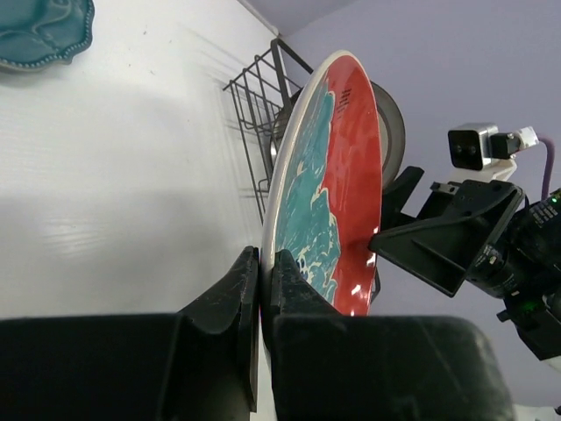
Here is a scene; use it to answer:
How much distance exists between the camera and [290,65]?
860mm

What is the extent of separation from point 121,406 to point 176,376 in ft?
0.039

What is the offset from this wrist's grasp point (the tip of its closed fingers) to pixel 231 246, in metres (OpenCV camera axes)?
(-0.061, 0.024, 0.296)

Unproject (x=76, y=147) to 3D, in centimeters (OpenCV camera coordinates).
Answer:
(-17.2, -5.6, 28.3)

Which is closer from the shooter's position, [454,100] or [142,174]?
[142,174]

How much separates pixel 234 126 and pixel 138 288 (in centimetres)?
30.6

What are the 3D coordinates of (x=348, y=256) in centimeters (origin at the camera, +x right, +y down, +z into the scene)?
(5.0, 3.1, 26.3)

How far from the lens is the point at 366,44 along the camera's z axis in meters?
0.788

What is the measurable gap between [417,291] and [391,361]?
802mm

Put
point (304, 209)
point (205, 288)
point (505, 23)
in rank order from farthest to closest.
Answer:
1. point (505, 23)
2. point (205, 288)
3. point (304, 209)

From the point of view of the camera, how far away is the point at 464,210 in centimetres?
26.0

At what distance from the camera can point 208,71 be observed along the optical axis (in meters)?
0.498

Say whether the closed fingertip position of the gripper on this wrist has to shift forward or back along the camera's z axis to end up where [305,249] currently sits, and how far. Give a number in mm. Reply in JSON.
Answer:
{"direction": "forward", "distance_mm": 48}

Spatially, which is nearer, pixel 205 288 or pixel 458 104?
pixel 205 288

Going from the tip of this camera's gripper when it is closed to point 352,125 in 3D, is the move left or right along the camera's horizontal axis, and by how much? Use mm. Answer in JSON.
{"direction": "right", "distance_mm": 52}

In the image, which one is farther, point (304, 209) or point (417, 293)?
point (417, 293)

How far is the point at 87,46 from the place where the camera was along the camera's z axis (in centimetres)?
28.9

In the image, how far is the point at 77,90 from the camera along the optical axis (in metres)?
0.296

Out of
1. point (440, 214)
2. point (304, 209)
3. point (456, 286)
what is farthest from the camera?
point (440, 214)

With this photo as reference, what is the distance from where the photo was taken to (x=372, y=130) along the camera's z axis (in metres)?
0.245

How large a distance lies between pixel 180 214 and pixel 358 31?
26.17 inches

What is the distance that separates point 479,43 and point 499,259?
1.995 feet

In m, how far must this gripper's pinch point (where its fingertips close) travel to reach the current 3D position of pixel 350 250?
0.129

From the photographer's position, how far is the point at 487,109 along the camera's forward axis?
691mm

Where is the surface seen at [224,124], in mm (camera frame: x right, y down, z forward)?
(-85, -132, 502)

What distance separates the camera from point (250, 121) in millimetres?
577

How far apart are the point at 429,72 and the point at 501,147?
512mm
